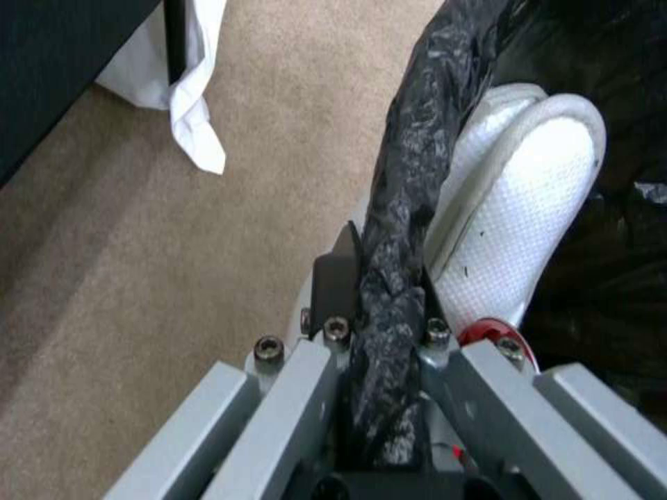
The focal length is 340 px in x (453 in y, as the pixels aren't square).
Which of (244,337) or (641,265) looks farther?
(244,337)

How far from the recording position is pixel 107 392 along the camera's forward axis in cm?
35.5

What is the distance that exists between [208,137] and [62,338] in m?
0.250

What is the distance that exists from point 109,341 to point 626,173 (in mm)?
460

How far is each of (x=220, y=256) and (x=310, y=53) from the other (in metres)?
0.364

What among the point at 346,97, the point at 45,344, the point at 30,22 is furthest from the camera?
the point at 346,97

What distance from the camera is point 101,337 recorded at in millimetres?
369

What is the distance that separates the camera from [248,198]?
49.3 cm

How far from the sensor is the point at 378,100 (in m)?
0.673

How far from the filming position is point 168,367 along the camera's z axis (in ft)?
1.255

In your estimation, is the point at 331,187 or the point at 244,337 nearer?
the point at 244,337

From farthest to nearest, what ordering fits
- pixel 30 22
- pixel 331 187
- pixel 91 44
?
pixel 331 187 > pixel 91 44 > pixel 30 22

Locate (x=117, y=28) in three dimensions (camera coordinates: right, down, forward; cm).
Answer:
(-17.1, -13.1, 27.0)

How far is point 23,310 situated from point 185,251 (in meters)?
0.164

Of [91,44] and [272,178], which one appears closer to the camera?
[91,44]

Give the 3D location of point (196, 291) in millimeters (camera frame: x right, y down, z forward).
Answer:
(-168, 41, 422)

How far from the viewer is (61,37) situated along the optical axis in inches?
8.74

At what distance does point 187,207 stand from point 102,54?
0.672 feet

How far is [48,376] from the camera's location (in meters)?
0.341

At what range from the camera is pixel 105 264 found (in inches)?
15.61

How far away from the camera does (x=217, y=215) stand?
466 millimetres

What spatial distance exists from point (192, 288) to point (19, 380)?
173mm

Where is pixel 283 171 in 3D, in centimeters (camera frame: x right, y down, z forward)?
(-7.6, -8.9, 53.2)
